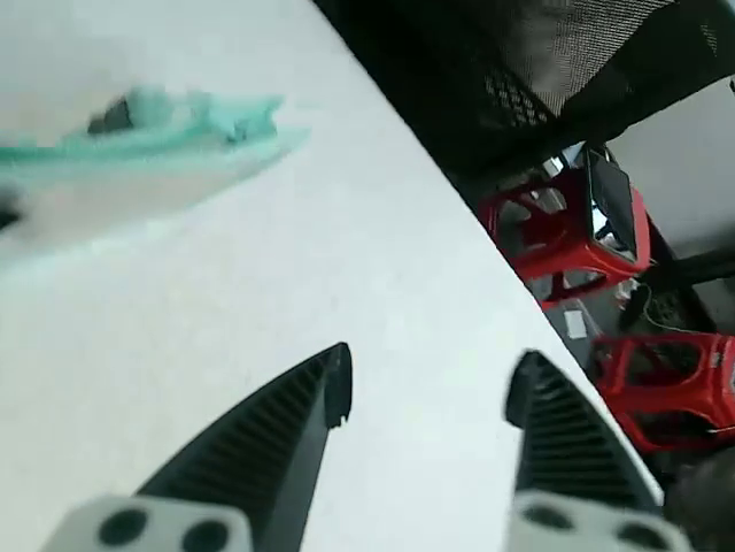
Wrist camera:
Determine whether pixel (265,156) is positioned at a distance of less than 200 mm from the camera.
No.
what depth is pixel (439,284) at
497 mm.
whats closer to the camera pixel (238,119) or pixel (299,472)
Pixel (299,472).
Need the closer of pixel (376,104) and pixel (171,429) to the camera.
Pixel (171,429).
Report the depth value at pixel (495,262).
558 mm.
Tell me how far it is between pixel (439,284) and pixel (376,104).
189 mm.
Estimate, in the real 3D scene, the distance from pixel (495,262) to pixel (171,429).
361 mm.
